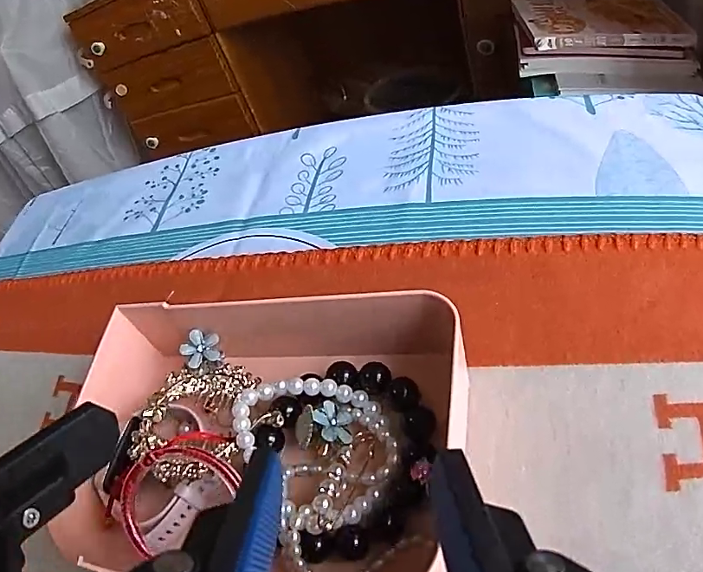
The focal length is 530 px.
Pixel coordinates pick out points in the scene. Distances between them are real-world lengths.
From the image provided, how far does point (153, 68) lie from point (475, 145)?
98.5 cm

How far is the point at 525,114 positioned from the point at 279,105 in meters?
0.975

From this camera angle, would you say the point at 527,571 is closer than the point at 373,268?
Yes

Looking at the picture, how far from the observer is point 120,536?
214mm

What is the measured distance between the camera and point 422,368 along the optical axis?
231 millimetres

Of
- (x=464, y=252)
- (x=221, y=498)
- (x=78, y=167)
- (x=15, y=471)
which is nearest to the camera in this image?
(x=15, y=471)

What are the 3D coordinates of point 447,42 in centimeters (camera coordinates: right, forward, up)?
(23.3, 120.1, 60.4)

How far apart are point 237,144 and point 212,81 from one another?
0.767 meters

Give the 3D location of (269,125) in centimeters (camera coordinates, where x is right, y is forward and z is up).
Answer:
(-19.3, 121.0, 38.3)

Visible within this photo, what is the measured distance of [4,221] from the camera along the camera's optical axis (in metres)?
1.362

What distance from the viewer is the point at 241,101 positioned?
1.123m

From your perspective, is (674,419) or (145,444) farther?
(145,444)

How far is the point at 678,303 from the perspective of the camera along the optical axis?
22.2 cm

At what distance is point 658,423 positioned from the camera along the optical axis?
191 millimetres

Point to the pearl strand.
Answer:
(319, 510)

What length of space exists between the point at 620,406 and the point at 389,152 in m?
0.232

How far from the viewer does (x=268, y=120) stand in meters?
1.199

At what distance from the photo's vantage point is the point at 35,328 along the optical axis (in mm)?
356
